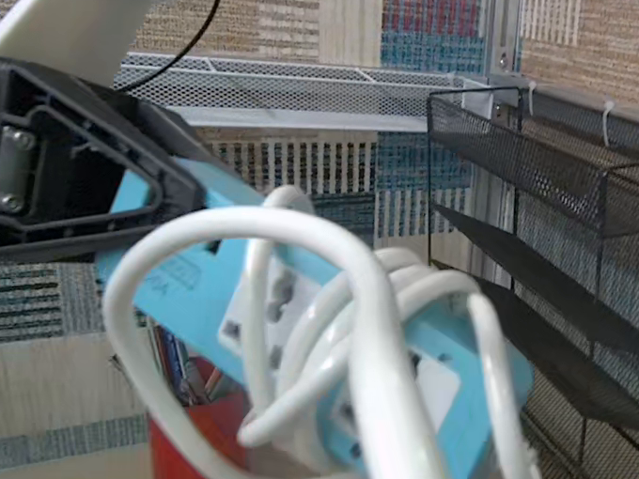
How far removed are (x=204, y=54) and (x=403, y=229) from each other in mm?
313

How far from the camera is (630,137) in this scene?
21.38 inches

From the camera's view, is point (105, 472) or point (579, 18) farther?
point (105, 472)

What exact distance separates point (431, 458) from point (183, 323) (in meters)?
0.18

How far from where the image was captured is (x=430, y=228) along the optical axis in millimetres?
876

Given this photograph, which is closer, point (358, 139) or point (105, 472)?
point (105, 472)

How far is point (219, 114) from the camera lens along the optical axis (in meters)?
0.71

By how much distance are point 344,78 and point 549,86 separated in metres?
0.24

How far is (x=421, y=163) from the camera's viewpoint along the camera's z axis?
84.4 cm

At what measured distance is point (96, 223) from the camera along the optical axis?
0.26 m

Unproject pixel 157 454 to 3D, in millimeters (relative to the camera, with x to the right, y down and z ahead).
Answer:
(-146, 196, 676)

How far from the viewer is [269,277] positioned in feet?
0.70

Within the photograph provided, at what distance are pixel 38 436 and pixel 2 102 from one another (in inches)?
26.12

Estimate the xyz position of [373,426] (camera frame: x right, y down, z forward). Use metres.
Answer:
(0.007, 0.019, 0.071)

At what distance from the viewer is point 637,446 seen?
579mm

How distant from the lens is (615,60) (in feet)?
1.97

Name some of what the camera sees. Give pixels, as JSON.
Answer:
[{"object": "red cup", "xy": [189, 475]}]

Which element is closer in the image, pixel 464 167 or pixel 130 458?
pixel 130 458
